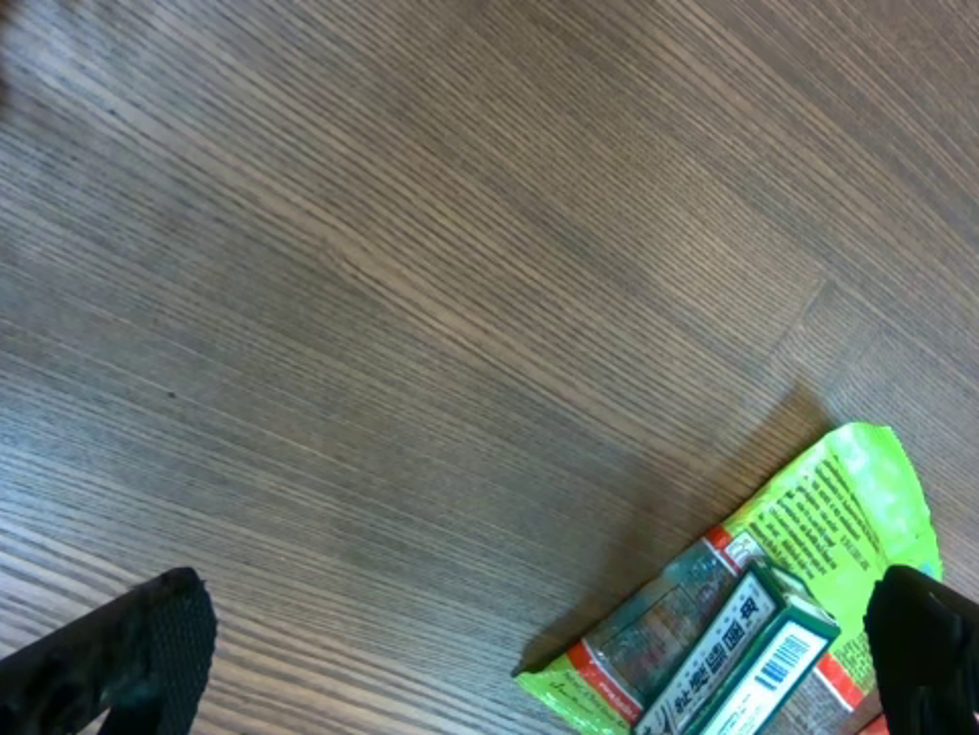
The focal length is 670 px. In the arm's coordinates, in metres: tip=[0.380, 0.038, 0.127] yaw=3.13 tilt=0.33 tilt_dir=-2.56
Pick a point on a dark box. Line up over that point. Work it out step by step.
Dark box: at (757, 644)
Where the gripper would land: (428, 358)
Error right in the image ≈ 0.106 m
Error up in the image ≈ -0.097 m
Image right, in the arm's axes = (cos(yaw), sin(yaw)) = (cos(3.13), sin(3.13)) = (-1.000, 0.012)
Image up, in the arm's axes = (-sin(yaw), cos(yaw)) = (-0.012, -1.000)
Move = error right × image right + error up × image up = 0.106 × (-1.000, 0.012) + (-0.097) × (-0.012, -1.000) = (-0.105, 0.098) m
Target = tip + move = (0.380, 0.038) + (-0.105, 0.098) = (0.275, 0.136) m
Length of the move = √((-0.105)² + 0.098²) = 0.144 m
Lined up already (within 0.02 m)? 0.144 ≥ 0.02, so no
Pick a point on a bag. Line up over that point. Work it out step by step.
Bag: at (839, 513)
Where the gripper would land: (428, 358)
Error right in the image ≈ 0.162 m
Error up in the image ≈ -0.069 m
Image right, in the arm's axes = (cos(yaw), sin(yaw)) = (cos(3.13), sin(3.13)) = (-1.000, 0.012)
Image up, in the arm's axes = (-sin(yaw), cos(yaw)) = (-0.012, -1.000)
Move = error right × image right + error up × image up = 0.162 × (-1.000, 0.012) + (-0.069) × (-0.012, -1.000) = (-0.161, 0.071) m
Target = tip + move = (0.380, 0.038) + (-0.161, 0.071) = (0.219, 0.109) m
Length of the move = √((-0.161)² + 0.071²) = 0.176 m
Lined up already (within 0.02 m)? 0.176 ≥ 0.02, so no
